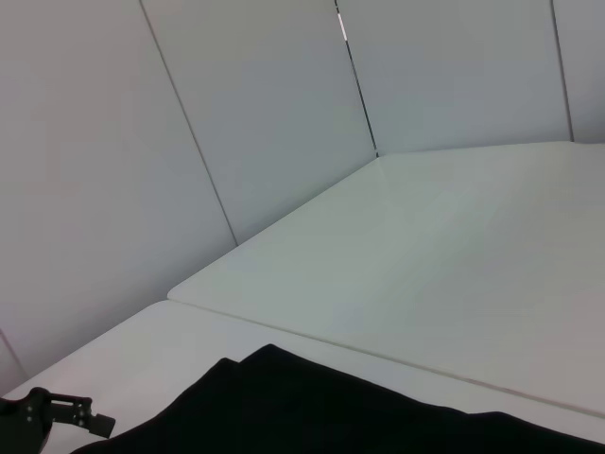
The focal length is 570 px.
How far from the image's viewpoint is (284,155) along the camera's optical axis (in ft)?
3.541

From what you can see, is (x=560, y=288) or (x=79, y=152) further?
(x=79, y=152)

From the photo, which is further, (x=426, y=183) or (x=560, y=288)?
(x=426, y=183)

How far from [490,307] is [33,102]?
2.145 feet

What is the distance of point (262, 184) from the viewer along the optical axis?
1.056 meters

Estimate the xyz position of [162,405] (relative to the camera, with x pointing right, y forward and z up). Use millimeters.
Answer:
(-154, 608, -187)

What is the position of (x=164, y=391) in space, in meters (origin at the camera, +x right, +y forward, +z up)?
(-0.159, 0.634, -0.179)

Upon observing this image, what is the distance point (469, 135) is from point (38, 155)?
73.2 cm

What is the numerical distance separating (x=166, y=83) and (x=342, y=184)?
0.396m

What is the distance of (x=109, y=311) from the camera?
2.961 ft

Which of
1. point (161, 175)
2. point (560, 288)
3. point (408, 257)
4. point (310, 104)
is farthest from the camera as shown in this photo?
point (310, 104)

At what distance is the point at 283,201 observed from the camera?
3.581ft

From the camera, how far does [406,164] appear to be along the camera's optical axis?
1125 millimetres

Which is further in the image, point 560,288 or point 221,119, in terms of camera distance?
point 221,119

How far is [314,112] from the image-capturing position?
1.113 m

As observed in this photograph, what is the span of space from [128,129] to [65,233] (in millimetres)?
182

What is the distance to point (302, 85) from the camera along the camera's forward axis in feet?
3.564

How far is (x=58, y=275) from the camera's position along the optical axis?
84.8 centimetres

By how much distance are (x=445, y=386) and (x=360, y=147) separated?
2.551 feet

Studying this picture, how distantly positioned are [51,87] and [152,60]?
15.9 centimetres

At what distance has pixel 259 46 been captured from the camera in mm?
1015

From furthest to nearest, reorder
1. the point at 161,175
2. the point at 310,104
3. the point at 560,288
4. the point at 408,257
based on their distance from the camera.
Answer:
the point at 310,104 > the point at 161,175 > the point at 408,257 > the point at 560,288

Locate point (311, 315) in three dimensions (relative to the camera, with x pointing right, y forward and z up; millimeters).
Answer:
(4, 683, -104)
